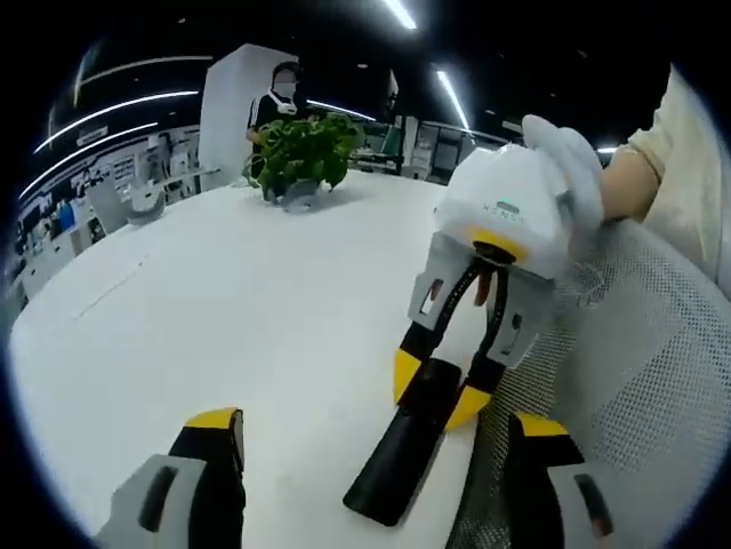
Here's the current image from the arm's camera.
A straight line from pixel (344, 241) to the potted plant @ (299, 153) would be 36.9 centimetres long.
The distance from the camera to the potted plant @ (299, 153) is 57.3 centimetres.
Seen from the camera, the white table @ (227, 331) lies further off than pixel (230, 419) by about 13.6 centimetres.
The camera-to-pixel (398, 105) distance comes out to 145.3 centimetres.
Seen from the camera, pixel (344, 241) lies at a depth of 43.4 centimetres.
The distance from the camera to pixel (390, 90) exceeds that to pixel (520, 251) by 126.5 centimetres.
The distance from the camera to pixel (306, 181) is 53.9 centimetres.
